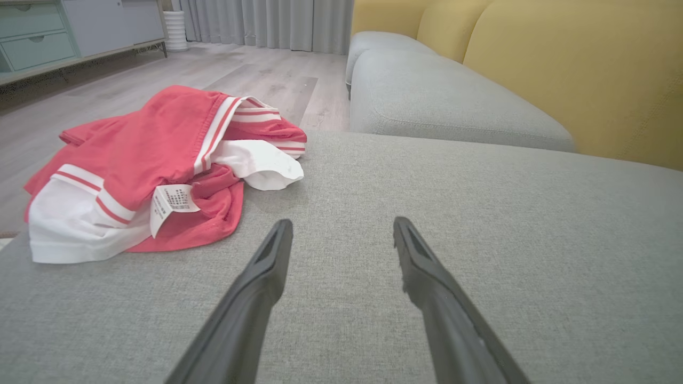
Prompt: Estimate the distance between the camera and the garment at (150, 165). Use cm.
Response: Around 21.9 cm

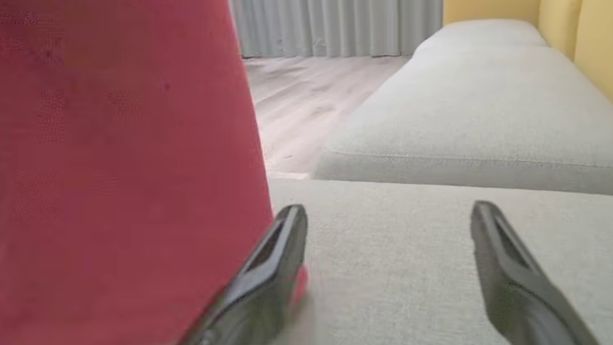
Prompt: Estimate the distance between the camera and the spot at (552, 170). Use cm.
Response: Around 54.2 cm

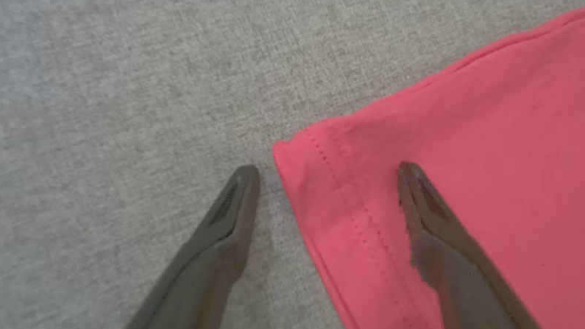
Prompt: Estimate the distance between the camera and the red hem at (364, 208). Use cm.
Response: Around 10.3 cm

